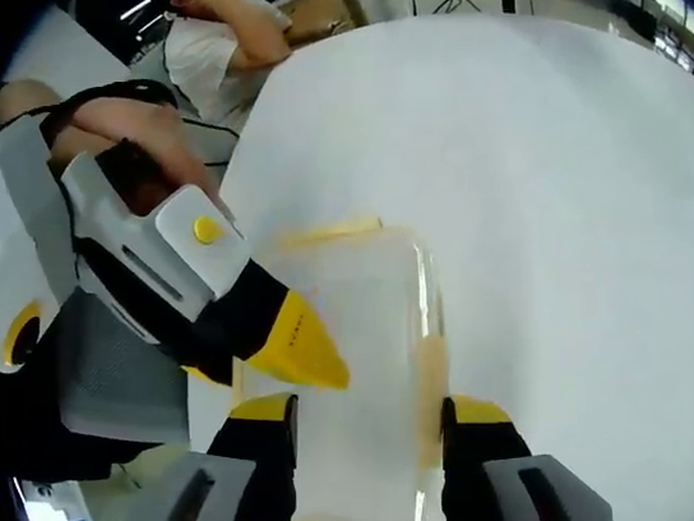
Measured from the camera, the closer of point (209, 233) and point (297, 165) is point (209, 233).
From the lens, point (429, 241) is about 8.0 inches away.
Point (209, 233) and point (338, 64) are 16.8 inches apart.
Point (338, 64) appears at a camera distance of 14.1 inches.
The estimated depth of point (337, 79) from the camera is 13.3 inches.
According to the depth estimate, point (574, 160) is 6.8 inches from the camera.
